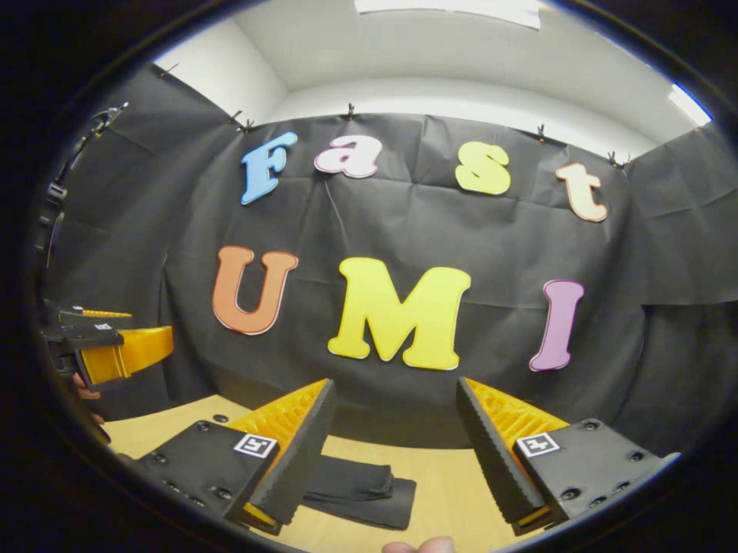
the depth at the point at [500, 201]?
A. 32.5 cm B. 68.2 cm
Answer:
B. 68.2 cm
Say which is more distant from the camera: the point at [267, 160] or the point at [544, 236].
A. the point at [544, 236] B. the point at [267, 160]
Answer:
B. the point at [267, 160]
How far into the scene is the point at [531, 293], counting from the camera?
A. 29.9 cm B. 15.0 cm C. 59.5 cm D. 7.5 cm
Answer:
C. 59.5 cm
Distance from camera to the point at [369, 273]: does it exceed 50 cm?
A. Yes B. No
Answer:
A. Yes
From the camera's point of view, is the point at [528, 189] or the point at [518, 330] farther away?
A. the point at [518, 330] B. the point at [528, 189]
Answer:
B. the point at [528, 189]
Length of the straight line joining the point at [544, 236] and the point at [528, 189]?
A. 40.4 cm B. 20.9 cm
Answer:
B. 20.9 cm
